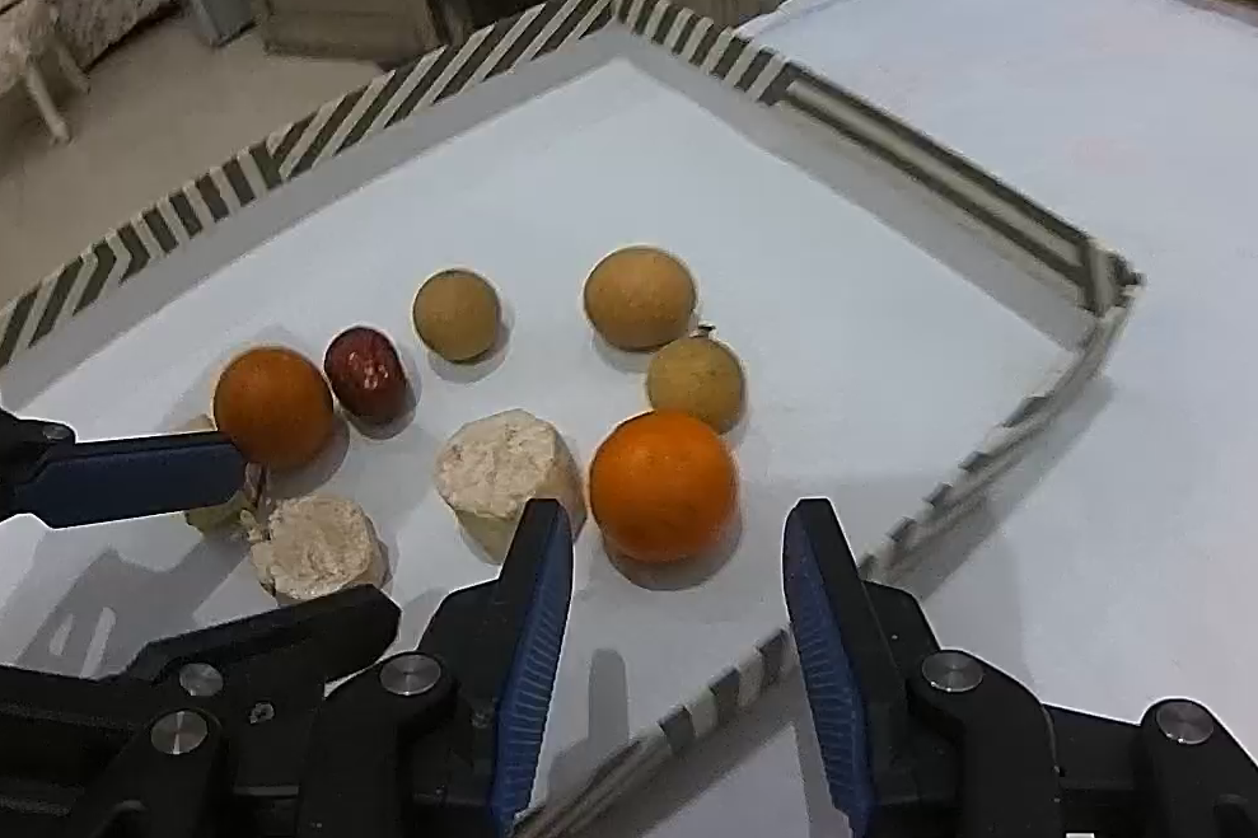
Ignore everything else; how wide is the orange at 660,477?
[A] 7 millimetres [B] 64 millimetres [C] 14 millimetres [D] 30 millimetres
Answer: [D]
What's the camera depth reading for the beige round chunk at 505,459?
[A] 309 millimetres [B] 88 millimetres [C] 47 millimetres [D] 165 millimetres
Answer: [D]
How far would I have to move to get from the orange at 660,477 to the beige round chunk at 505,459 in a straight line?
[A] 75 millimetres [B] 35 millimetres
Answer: [B]
